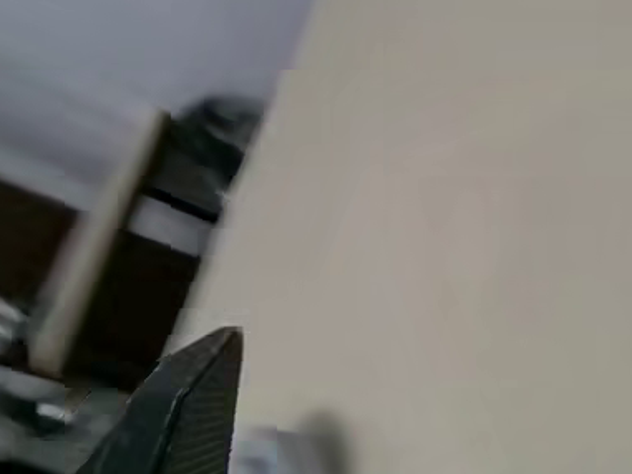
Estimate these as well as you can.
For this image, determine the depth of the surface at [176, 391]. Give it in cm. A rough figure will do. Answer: 8cm
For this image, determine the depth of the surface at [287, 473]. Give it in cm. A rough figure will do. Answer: 29cm
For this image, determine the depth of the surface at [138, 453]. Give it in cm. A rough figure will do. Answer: 7cm
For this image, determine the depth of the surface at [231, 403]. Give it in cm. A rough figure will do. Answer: 10cm
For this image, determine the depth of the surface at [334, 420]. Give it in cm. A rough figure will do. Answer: 32cm
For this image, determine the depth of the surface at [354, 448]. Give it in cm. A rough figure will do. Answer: 29cm
